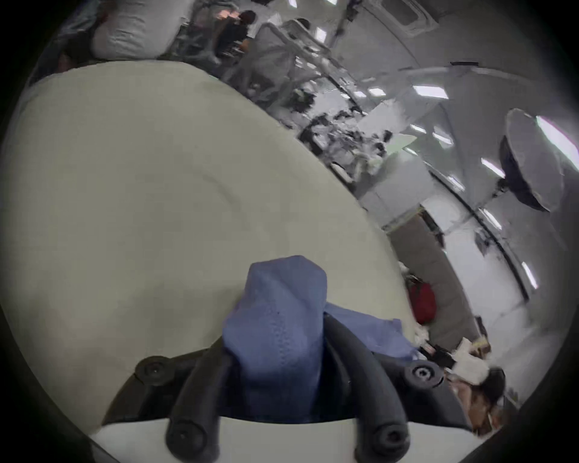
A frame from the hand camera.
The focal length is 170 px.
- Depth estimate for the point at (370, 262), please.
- ~60.8 centimeters
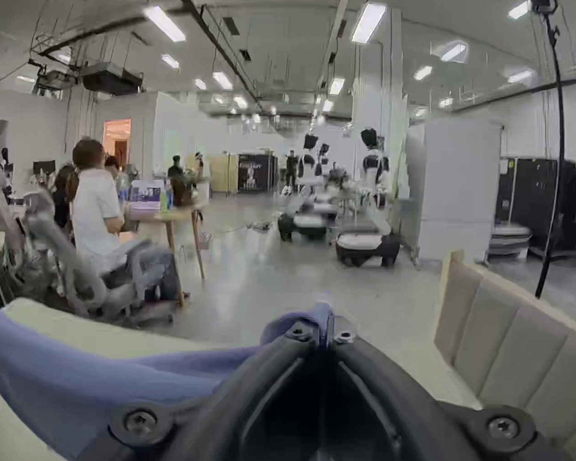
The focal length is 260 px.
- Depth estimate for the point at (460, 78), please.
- ~548.2 centimeters
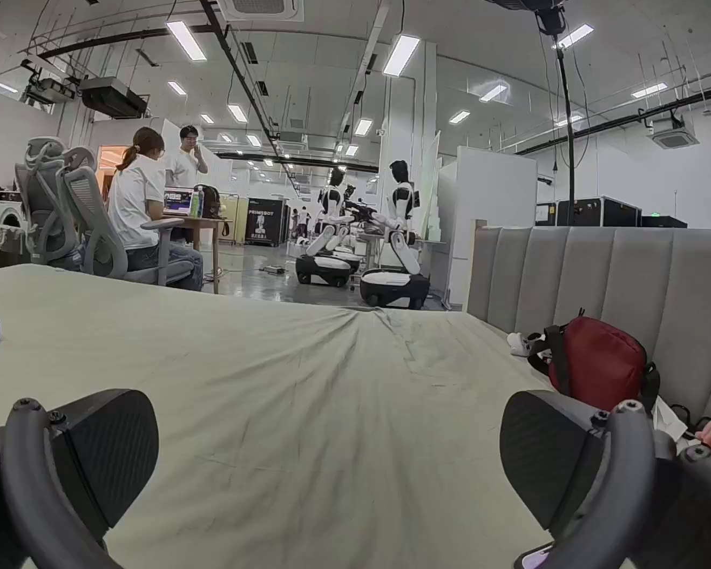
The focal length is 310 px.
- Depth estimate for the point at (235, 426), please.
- ~38.5 centimeters
